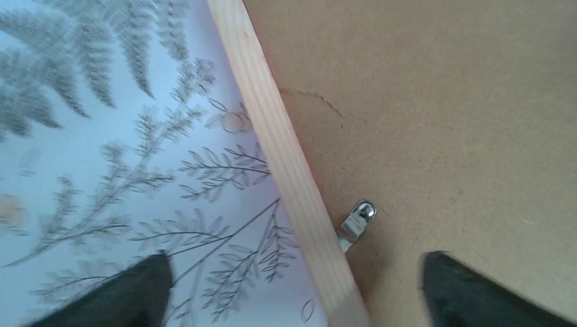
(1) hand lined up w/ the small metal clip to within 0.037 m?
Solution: Yes
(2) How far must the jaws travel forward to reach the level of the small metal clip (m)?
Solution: The small metal clip: 0.022 m.
